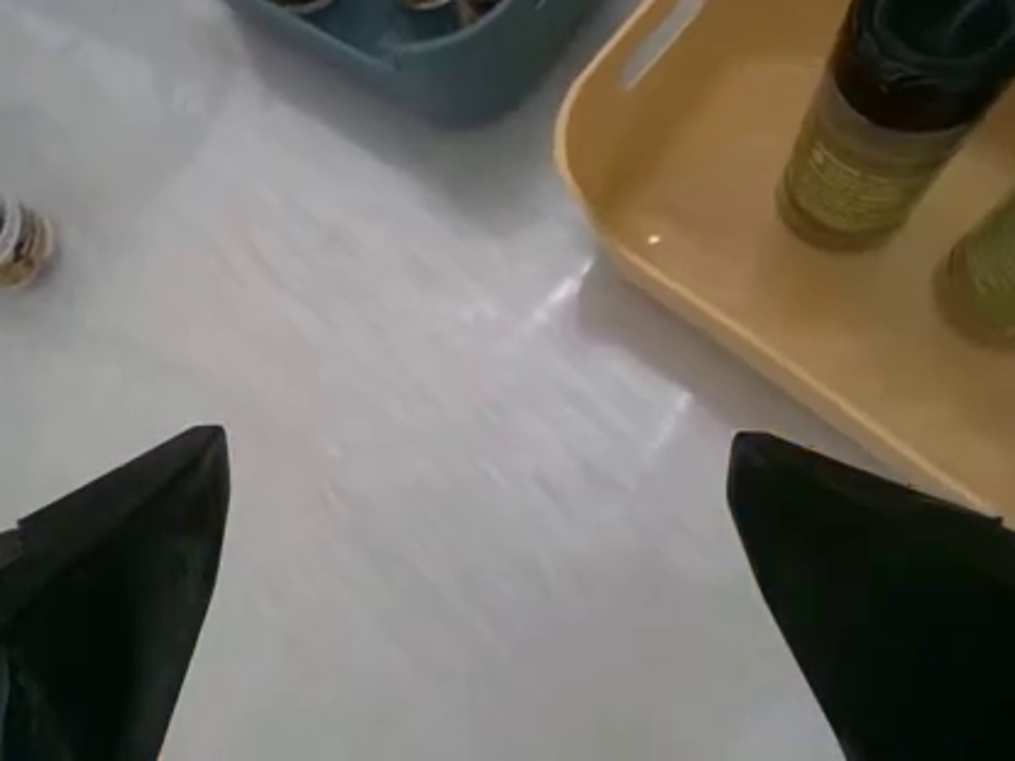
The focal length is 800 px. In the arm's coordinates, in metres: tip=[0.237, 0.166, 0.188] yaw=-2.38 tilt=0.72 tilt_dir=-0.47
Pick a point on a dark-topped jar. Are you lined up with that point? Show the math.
Dark-topped jar: at (940, 35)
Where the gripper would land if it went straight down: (583, 535)
Offset right in the image: about 0.103 m
Offset up in the image: about 0.113 m
Image right, in the arm's axes = (cos(yaw), sin(yaw)) = (cos(-2.38), sin(-2.38)) = (-0.724, -0.690)
Image up, in the arm's axes = (-sin(yaw), cos(yaw)) = (0.690, -0.724)
Move = offset right * image right + offset up * image up = 0.103 * (-0.724, -0.690) + 0.113 * (0.690, -0.724) = (0.003, -0.153) m
Target = tip + move = (0.237, 0.166) + (0.003, -0.153) = (0.240, 0.013) m
Distance to move = sqrt(0.003^2 + (-0.153)^2) = 0.153 m
Lined up (within 0.02 m)? 0.153 >= 0.02, so no
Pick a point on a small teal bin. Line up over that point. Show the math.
Small teal bin: at (456, 72)
Where the gripper would land if it went straight down: (583, 535)
Offset right in the image: about -0.031 m
Offset up in the image: about 0.159 m
Image right, in the arm's axes = (cos(yaw), sin(yaw)) = (cos(-2.38), sin(-2.38)) = (-0.724, -0.690)
Image up, in the arm's axes = (-sin(yaw), cos(yaw)) = (0.690, -0.724)
Move = offset right * image right + offset up * image up = -0.031 * (-0.724, -0.690) + 0.159 * (0.690, -0.724) = (0.132, -0.094) m
Target = tip + move = (0.237, 0.166) + (0.132, -0.094) = (0.369, 0.072) m
Distance to move = sqrt(0.132^2 + (-0.094)^2) = 0.162 m
Lined up already (within 0.02 m)? 0.162 >= 0.02, so no
